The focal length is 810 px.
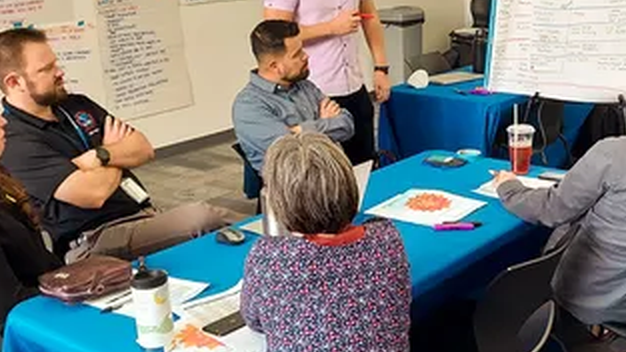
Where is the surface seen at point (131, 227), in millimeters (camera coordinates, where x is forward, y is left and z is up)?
(2676, 573, -164)

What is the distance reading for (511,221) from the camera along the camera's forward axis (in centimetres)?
205

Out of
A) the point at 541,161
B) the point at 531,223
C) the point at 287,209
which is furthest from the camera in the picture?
the point at 541,161

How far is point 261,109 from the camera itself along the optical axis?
2.87 m

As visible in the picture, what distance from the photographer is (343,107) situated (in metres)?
3.49

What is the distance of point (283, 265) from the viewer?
132 centimetres

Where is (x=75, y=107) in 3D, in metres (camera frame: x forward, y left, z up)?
(2.72, 0.75, 0.22)

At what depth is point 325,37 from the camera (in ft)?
11.3

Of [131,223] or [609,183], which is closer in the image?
[609,183]

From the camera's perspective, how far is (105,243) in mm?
2576

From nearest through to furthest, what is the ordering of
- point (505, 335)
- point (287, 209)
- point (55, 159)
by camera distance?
point (287, 209) → point (505, 335) → point (55, 159)

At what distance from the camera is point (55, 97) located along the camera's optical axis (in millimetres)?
2572

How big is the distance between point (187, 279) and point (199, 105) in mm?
3957

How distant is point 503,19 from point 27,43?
5.79ft

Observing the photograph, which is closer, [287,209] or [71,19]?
[287,209]

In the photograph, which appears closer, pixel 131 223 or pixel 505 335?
pixel 505 335

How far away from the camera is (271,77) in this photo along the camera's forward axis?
2.87 m

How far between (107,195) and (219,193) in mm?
2183

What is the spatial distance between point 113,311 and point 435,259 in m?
0.70

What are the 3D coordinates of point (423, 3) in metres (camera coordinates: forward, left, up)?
(7.27, -1.00, 1.56)

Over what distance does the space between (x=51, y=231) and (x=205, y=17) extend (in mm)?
3224

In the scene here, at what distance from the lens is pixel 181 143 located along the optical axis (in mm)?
5636

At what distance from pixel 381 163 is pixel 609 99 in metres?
1.28
